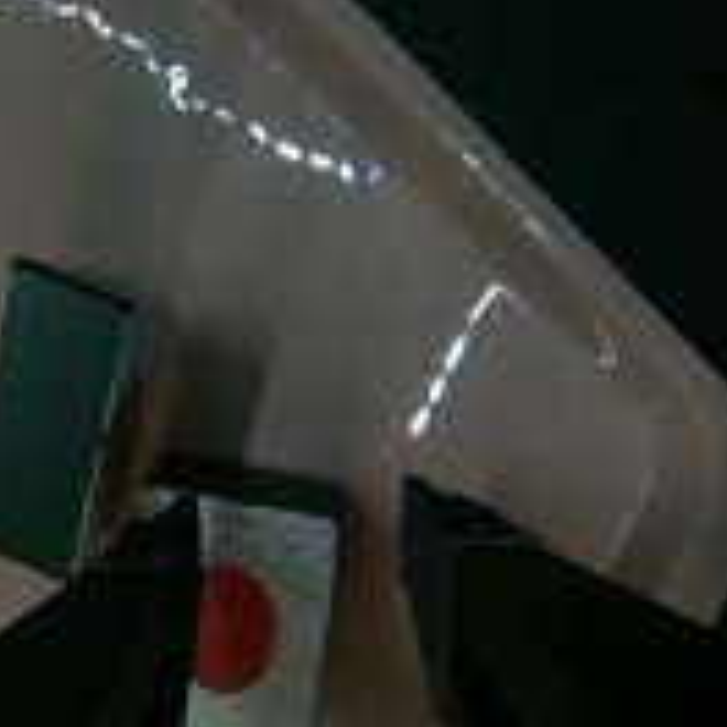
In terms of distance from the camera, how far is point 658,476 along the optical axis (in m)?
0.198

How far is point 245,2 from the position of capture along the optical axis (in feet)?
0.588

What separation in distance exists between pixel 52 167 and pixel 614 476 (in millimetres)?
134

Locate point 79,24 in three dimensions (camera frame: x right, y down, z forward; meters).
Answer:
(-0.061, -0.054, 0.181)

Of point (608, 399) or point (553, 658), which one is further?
point (608, 399)

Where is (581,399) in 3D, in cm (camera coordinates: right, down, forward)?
(4.7, 0.6, 19.8)

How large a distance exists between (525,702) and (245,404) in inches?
4.18

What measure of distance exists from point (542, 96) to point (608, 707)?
0.133 m

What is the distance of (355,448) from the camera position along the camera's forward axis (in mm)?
195

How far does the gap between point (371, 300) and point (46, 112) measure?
77 mm

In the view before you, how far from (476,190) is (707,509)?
0.070 meters

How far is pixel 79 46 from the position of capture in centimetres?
18.1

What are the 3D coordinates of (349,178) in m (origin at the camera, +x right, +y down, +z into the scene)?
(-0.003, -0.030, 0.189)

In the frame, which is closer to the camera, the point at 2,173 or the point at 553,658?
the point at 553,658

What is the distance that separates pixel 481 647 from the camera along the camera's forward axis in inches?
4.31

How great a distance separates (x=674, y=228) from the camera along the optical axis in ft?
0.661

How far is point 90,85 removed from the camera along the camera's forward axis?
0.182 meters

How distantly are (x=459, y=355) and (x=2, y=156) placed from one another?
105mm

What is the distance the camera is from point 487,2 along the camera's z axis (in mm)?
191

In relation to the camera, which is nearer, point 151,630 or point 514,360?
point 151,630

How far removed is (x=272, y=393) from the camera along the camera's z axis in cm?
19.1
